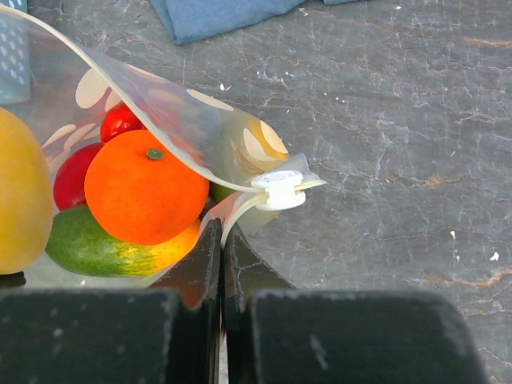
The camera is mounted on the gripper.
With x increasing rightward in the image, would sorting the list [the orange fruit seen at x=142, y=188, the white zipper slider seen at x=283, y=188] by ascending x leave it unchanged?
yes
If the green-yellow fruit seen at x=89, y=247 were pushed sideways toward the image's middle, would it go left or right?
right
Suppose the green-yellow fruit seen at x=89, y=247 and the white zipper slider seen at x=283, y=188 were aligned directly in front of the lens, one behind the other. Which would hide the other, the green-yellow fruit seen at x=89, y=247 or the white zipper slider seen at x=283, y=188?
the white zipper slider
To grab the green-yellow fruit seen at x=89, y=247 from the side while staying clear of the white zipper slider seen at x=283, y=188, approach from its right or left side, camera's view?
left
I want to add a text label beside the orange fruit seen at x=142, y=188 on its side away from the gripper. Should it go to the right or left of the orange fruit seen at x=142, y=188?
left
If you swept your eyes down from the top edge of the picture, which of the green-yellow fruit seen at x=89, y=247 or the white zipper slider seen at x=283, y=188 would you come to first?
the white zipper slider
